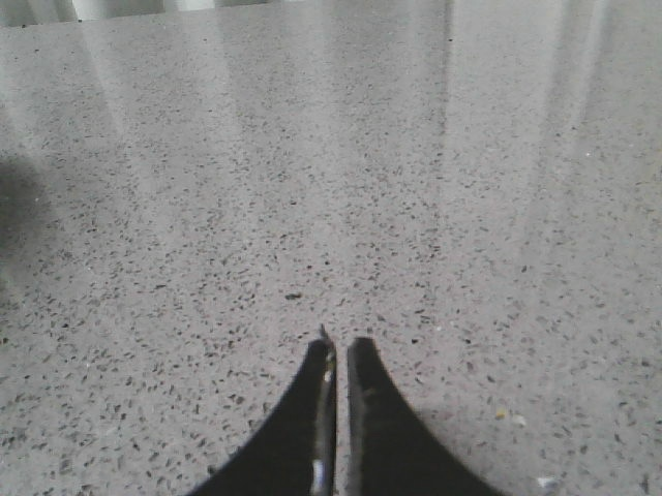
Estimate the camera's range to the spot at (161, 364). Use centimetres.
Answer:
About 17.1 centimetres.
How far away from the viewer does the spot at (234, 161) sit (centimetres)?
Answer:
Its depth is about 28.5 centimetres.
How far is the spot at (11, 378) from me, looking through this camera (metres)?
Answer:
Around 0.171 metres.
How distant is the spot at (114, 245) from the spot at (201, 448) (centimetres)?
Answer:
Around 11.8 centimetres, point to point.
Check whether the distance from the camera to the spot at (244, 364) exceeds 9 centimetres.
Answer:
Yep.
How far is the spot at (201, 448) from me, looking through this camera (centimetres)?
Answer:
Maybe 14.5 centimetres.
